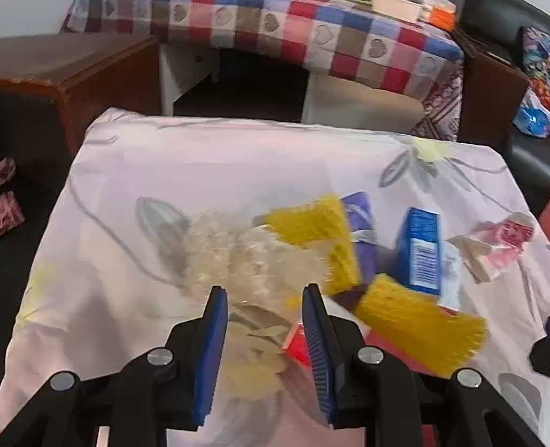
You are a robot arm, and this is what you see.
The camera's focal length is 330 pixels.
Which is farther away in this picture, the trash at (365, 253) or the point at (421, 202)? The point at (421, 202) lies farther out.
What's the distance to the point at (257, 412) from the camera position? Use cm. It's about 16.8 cm away.
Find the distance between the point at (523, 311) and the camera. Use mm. Somewhere near 229 mm.
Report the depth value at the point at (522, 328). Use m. I'd estimate 0.217 m.
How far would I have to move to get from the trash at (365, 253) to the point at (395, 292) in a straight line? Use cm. 5.7 cm
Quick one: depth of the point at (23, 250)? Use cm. 33.2 cm or so.
